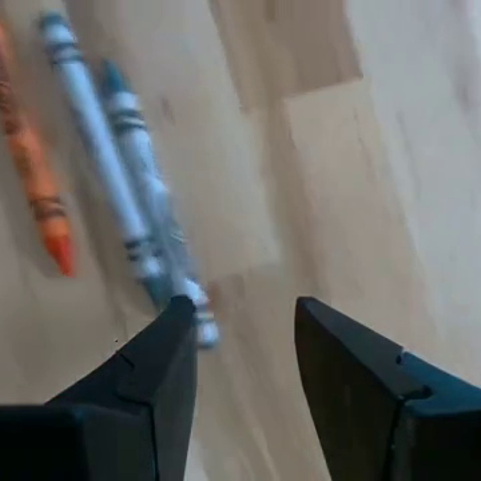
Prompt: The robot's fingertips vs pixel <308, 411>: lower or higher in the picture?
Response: higher

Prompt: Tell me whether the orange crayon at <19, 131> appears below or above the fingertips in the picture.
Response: above

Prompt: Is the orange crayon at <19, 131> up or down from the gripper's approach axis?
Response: up

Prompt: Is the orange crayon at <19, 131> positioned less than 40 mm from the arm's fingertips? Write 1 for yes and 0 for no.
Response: 0

